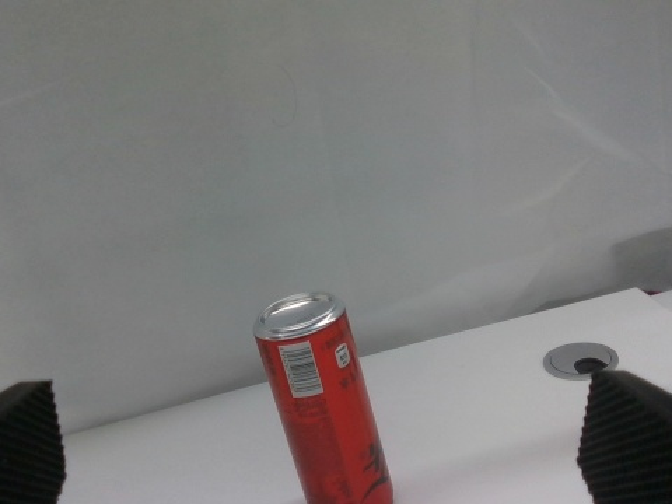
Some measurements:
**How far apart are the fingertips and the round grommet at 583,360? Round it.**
44 cm.

